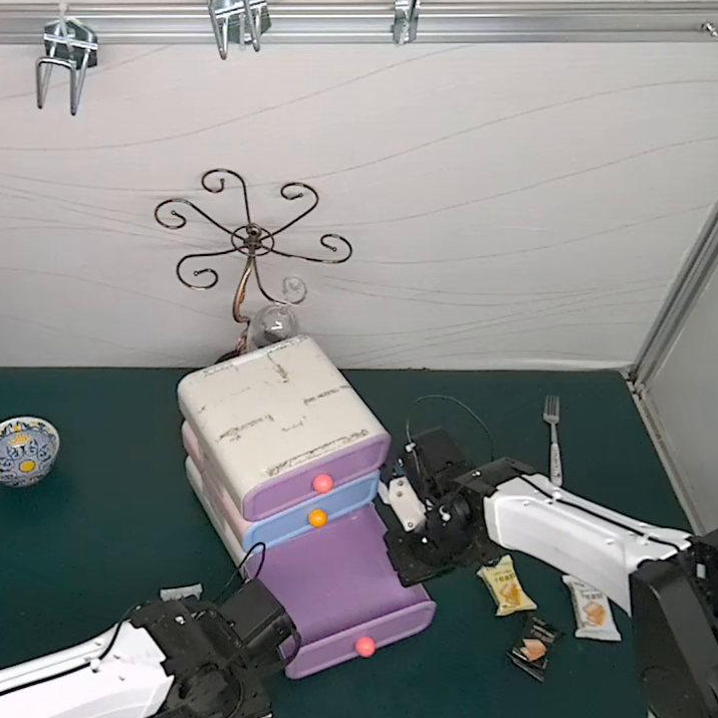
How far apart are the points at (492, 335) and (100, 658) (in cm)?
90.1
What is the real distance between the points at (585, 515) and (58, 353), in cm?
89.0
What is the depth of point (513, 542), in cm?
67.4
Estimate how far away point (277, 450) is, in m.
0.86
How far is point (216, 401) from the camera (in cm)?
89.4
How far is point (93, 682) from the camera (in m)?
0.52
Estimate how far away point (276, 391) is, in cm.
90.1
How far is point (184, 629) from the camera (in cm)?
60.8
